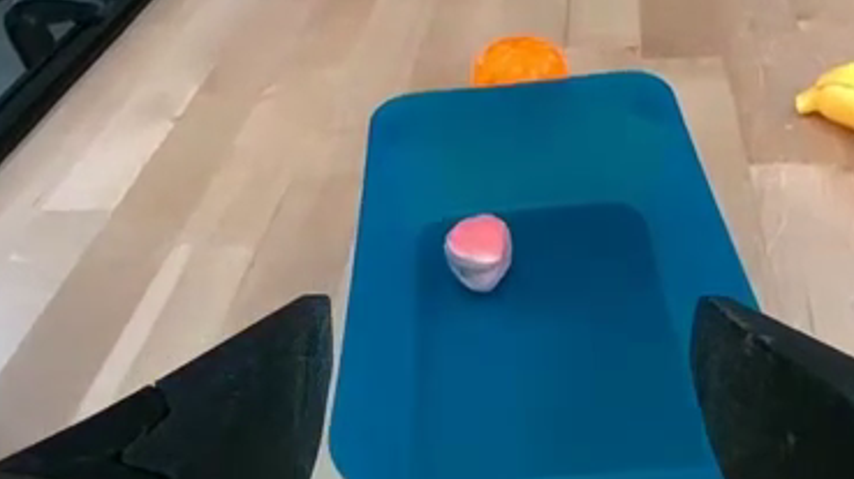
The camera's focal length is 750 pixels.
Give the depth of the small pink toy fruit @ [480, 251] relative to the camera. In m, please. 0.309 m
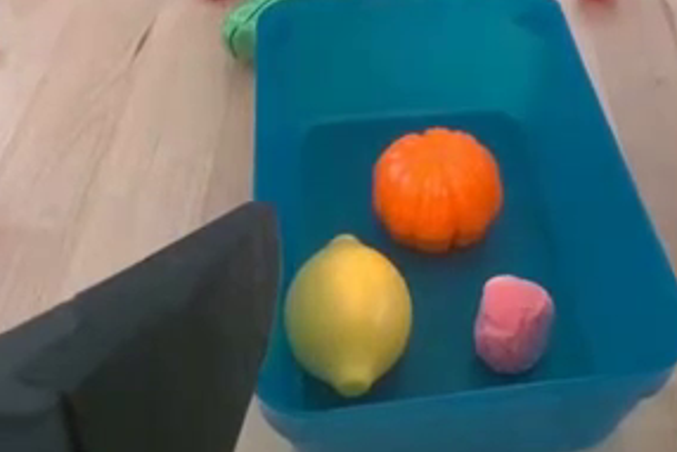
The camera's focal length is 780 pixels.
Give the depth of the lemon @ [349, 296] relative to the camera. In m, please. 0.253 m
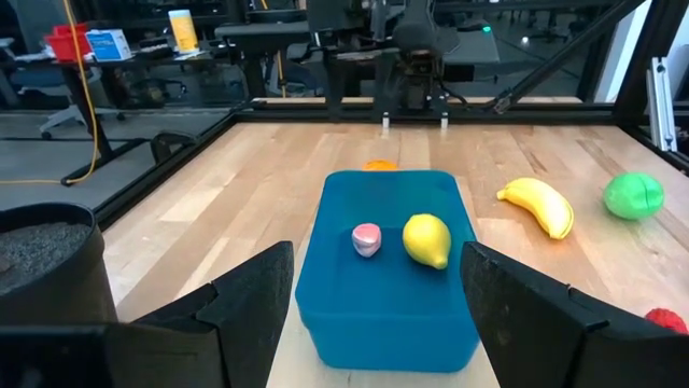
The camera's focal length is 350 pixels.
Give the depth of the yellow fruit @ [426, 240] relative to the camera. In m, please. 0.309 m
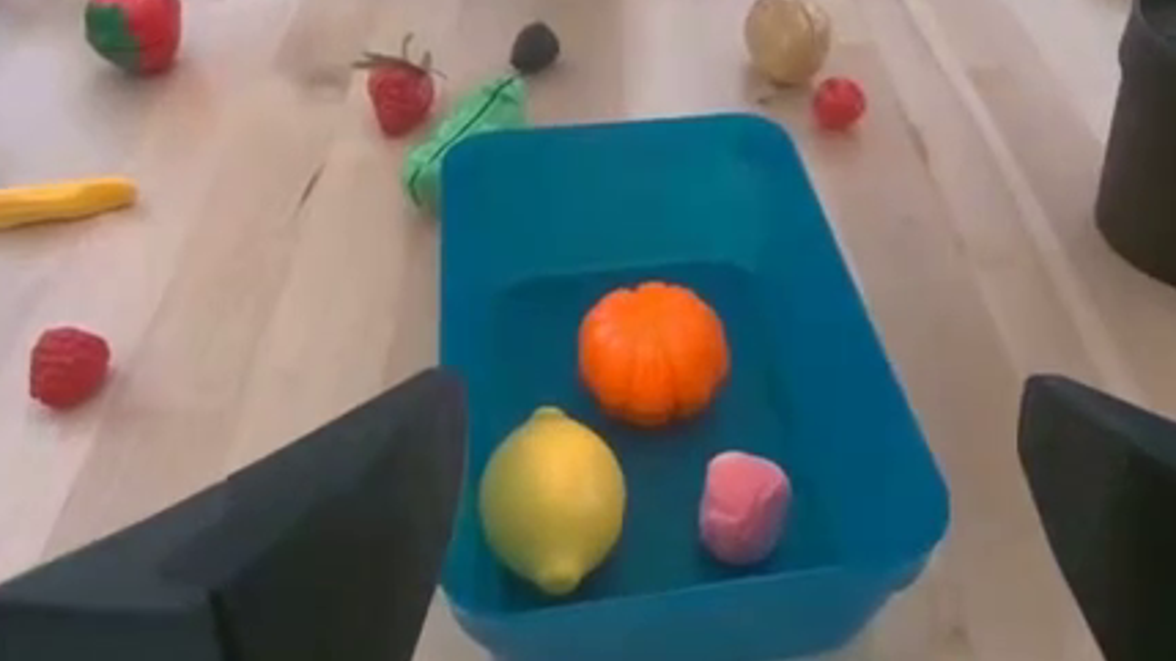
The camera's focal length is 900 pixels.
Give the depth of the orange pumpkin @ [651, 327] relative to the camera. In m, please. 0.302 m
